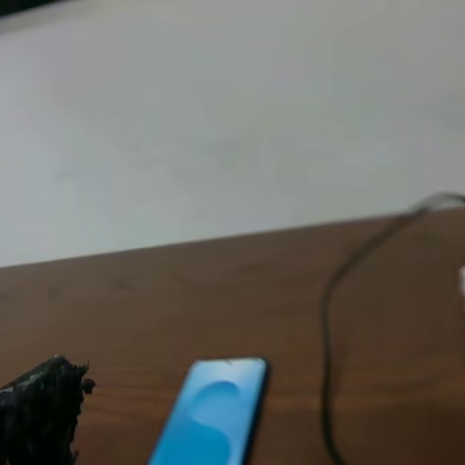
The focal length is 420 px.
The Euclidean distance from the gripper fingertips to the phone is 25.9 cm.
